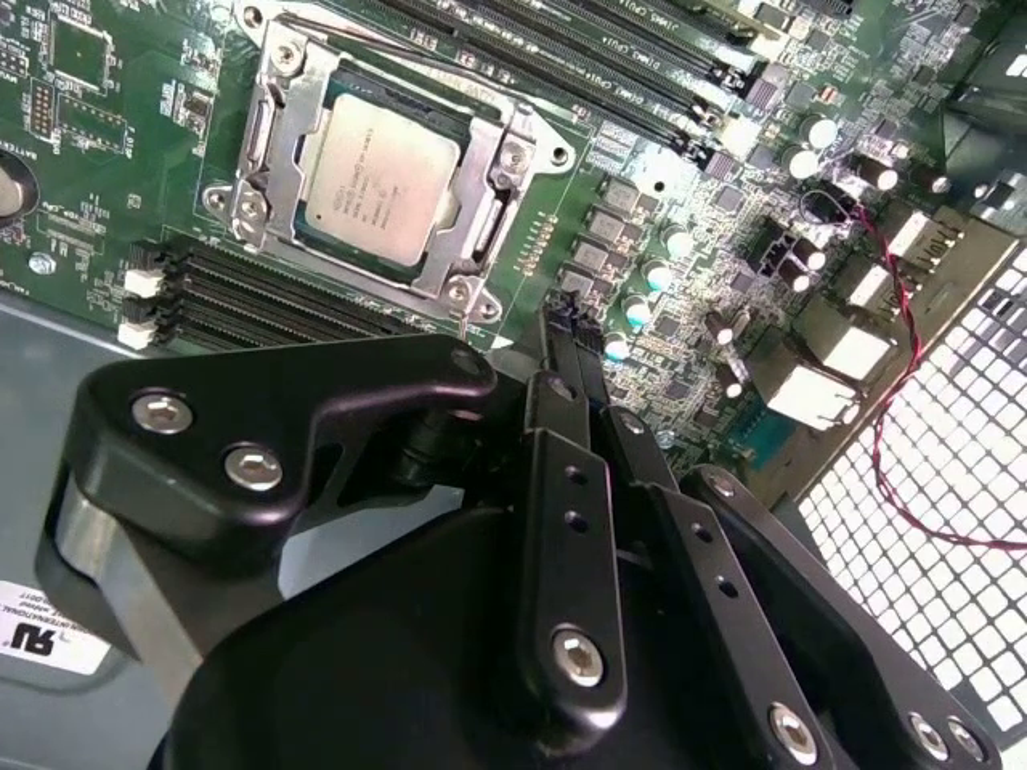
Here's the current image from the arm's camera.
How wide does the hand have to open to take the silver chip at x=381, y=170? Answer in mm.
Answer: 39mm.
Give me the direct distance from the silver chip at x=381, y=170 to the green circuit board at x=97, y=153. Answer in mm.
Answer: 92mm.
i need the depth for the silver chip at x=381, y=170
Answer in mm.
Answer: 189mm.
